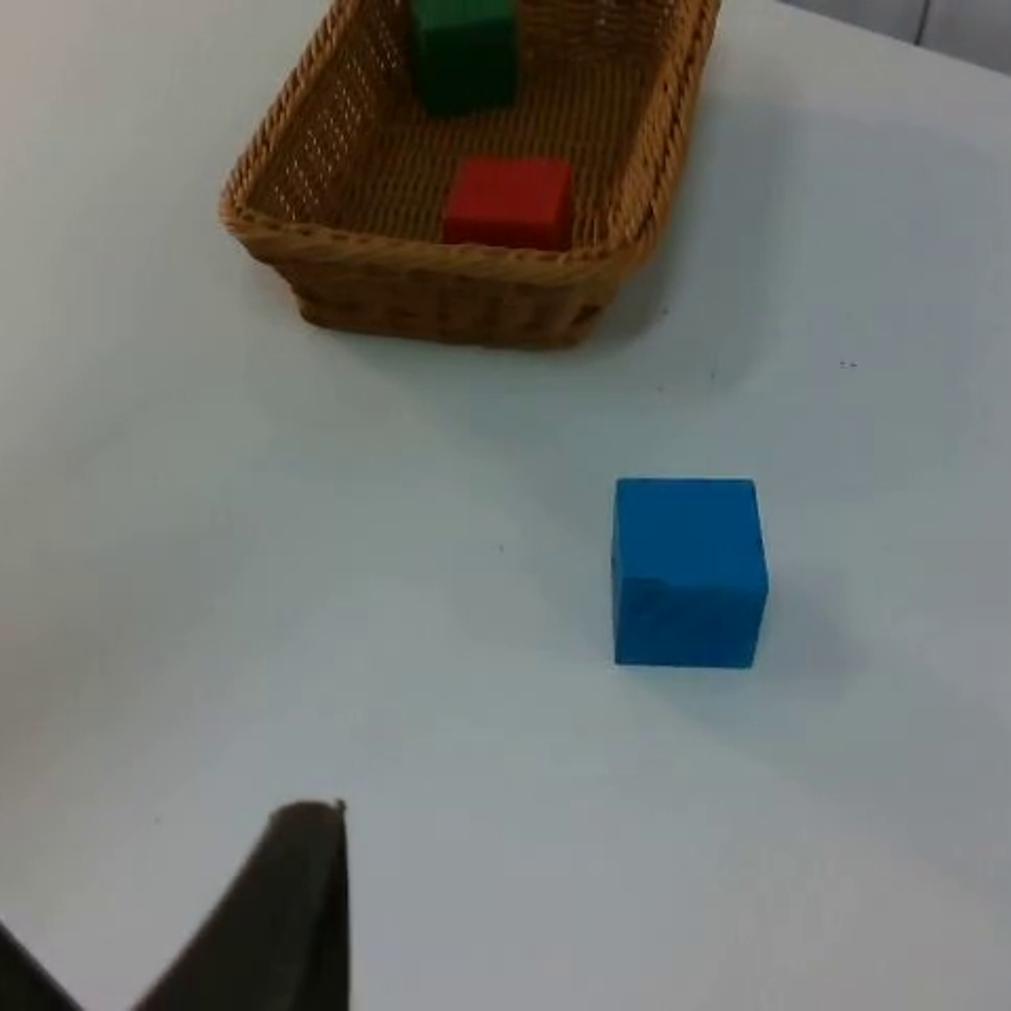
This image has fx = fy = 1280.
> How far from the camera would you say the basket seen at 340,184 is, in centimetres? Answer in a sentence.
From where the picture was taken, the basket seen at 340,184 is about 64.9 cm away.
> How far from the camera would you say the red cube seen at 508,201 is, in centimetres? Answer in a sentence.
From where the picture was taken, the red cube seen at 508,201 is about 55.0 cm away.
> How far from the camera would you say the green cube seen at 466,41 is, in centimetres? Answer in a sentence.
From where the picture was taken, the green cube seen at 466,41 is about 66.3 cm away.
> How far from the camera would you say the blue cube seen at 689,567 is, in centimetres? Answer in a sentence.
From where the picture was taken, the blue cube seen at 689,567 is about 43.4 cm away.
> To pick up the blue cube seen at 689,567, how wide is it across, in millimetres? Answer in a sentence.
The width across the blue cube seen at 689,567 works out to 50 mm.
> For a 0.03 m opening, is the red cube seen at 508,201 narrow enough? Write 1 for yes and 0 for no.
0
